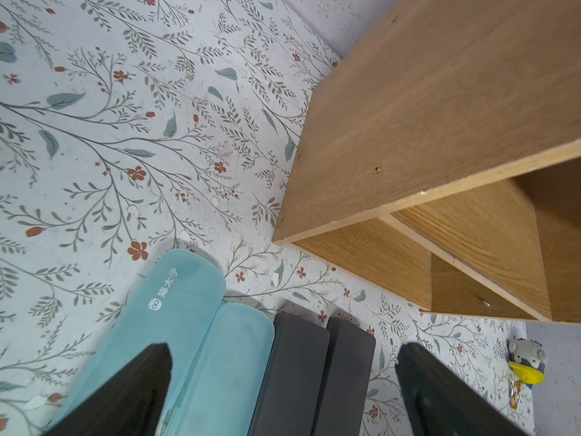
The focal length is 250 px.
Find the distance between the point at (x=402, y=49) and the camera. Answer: The z-distance from the camera to the point at (x=402, y=49) is 239 millimetres.
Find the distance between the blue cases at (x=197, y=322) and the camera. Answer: The z-distance from the camera to the blue cases at (x=197, y=322) is 253 millimetres.
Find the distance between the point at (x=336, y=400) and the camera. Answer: The z-distance from the camera to the point at (x=336, y=400) is 304 millimetres.
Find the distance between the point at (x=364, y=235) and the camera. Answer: The z-distance from the camera to the point at (x=364, y=235) is 394 millimetres.
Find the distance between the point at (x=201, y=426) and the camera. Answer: The z-distance from the camera to the point at (x=201, y=426) is 245 millimetres.
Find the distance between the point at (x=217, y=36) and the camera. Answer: The z-distance from the camera to the point at (x=217, y=36) is 358 millimetres.
